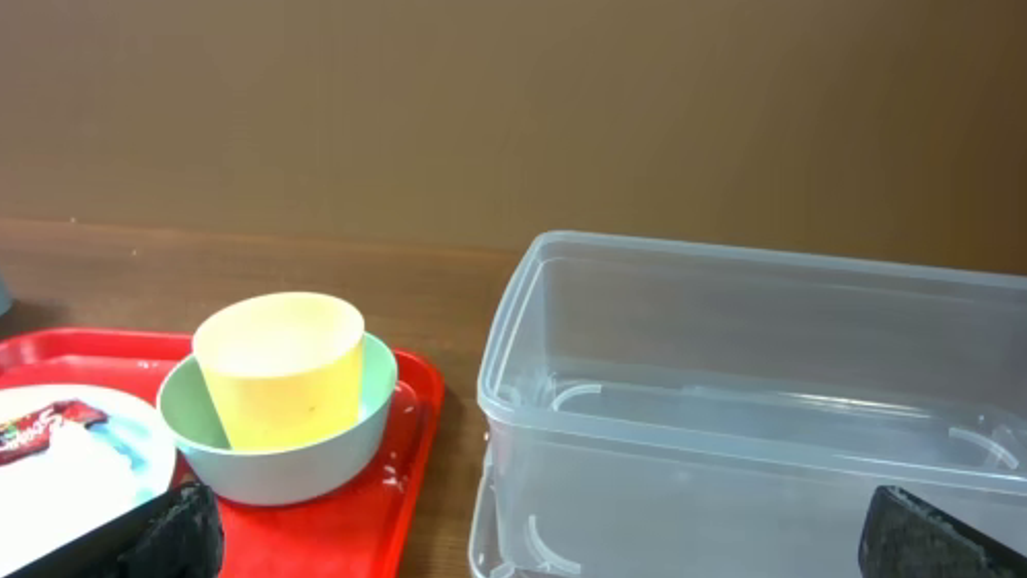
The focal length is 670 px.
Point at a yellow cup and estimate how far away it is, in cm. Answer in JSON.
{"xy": [280, 344], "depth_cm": 31.8}
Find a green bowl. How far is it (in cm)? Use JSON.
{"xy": [289, 476], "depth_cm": 31.0}
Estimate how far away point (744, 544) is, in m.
0.26
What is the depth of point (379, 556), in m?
0.31
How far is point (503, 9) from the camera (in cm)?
53.0
